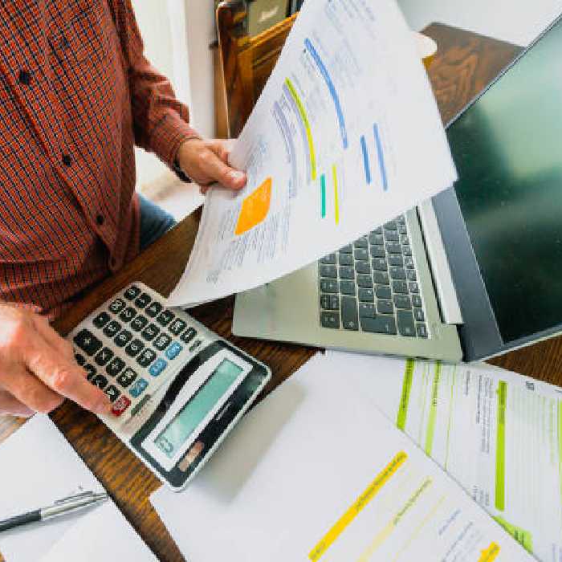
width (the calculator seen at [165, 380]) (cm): 13.3
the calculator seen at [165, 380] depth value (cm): 43.0
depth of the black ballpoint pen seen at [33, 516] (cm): 38.5
